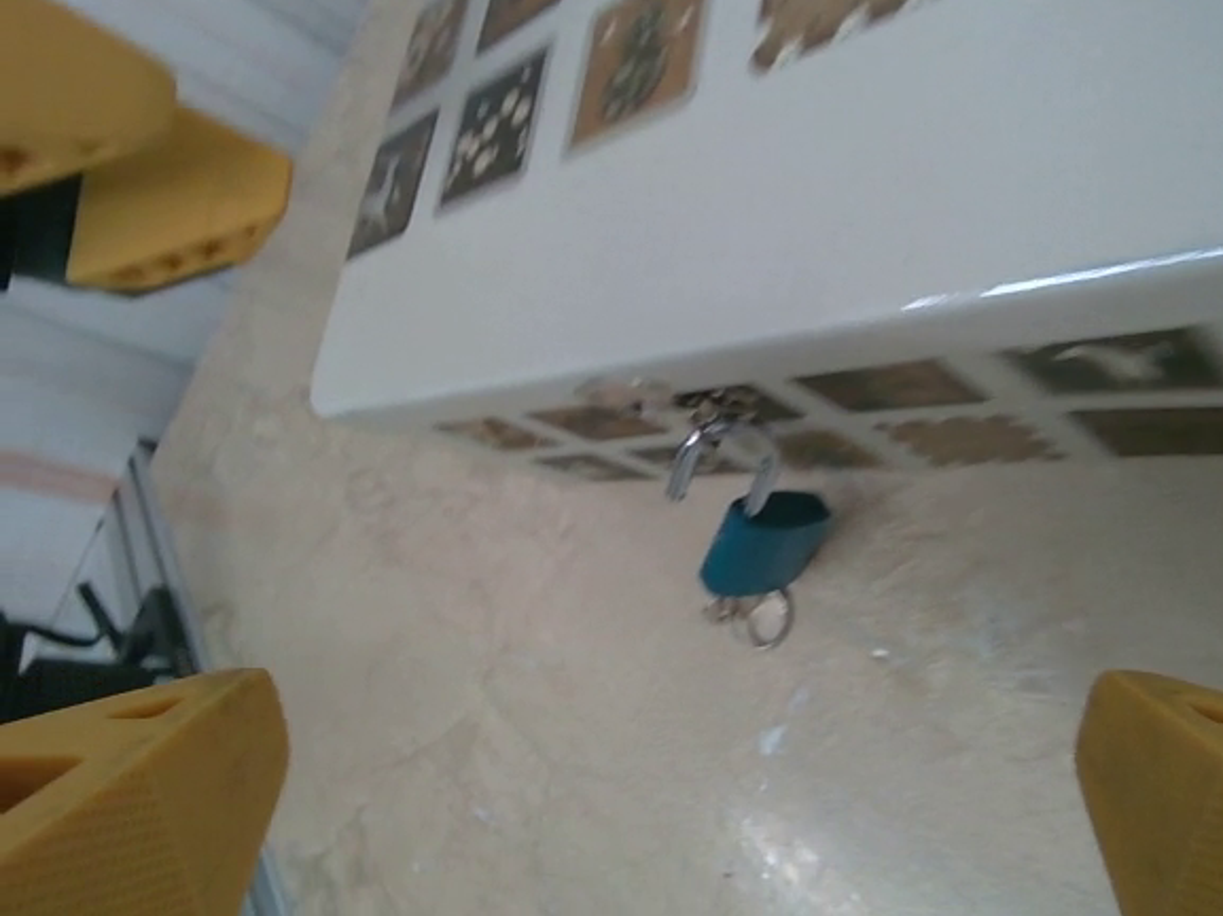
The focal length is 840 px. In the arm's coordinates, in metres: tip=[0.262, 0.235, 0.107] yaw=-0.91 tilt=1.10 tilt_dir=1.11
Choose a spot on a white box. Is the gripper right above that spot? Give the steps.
White box: pixel (1020, 141)
Spot straight below the gripper: (1006, 760)
Gap right in the picture ≈ 0.047 m
Gap up in the picture ≈ 0.060 m
Picture right, in the arm's axes = (cos(yaw), sin(yaw)) = (cos(-0.91), sin(-0.91)) = (0.614, -0.790)
Picture up, in the arm's axes = (-sin(yaw), cos(yaw)) = (0.790, 0.614)
Move = gap right × picture right + gap up × picture up = 0.047 × (0.614, -0.790) + 0.060 × (0.790, 0.614) = (0.076, 0.000) m
Target = tip + move = (0.262, 0.235) + (0.076, 0.000) = (0.338, 0.235) m
Length of the move = √(0.076² + 0.000²) = 0.076 m
Lined up (within 0.02 m)? 0.076 ≥ 0.02, so no
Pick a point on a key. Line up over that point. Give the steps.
Key: pixel (751, 611)
Spot straight below the gripper: (1006, 760)
Gap right in the picture ≈ -0.059 m
Gap up in the picture ≈ 0.037 m
Picture right, in the arm's axes = (cos(yaw), sin(yaw)) = (cos(-0.91), sin(-0.91)) = (0.614, -0.790)
Picture up, in the arm's axes = (-sin(yaw), cos(yaw)) = (0.790, 0.614)
Move = gap right × picture right + gap up × picture up = -0.059 × (0.614, -0.790) + 0.037 × (0.790, 0.614) = (-0.007, 0.069) m
Target = tip + move = (0.262, 0.235) + (-0.007, 0.069) = (0.255, 0.304) m
Length of the move = √((-0.007)² + 0.069²) = 0.069 m
Lined up before the move (within 0.02 m)? 0.069 ≥ 0.02, so no
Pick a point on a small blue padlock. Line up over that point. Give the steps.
Small blue padlock: pixel (759, 541)
Spot straight below the gripper: (1006, 760)
Gap right in the picture ≈ -0.038 m
Gap up in the picture ≈ 0.044 m
Picture right, in the arm's axes = (cos(yaw), sin(yaw)) = (cos(-0.91), sin(-0.91)) = (0.614, -0.790)
Picture up, in the arm's axes = (-sin(yaw), cos(yaw)) = (0.790, 0.614)
Move = gap right × picture right + gap up × picture up = -0.038 × (0.614, -0.790) + 0.044 × (0.790, 0.614) = (0.011, 0.057) m
Target = tip + move = (0.262, 0.235) + (0.011, 0.057) = (0.273, 0.292) m
Length of the move = √(0.011² + 0.057²) = 0.058 m
Lined up before the move (within 0.02 m)? 0.058 ≥ 0.02, so no
